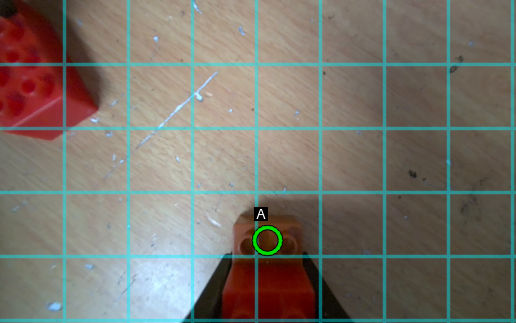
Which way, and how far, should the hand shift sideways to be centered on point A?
Right 0.2 cm

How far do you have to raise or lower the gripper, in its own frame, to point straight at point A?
Up 2.0 cm

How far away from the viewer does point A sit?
Roughly 8.3 cm

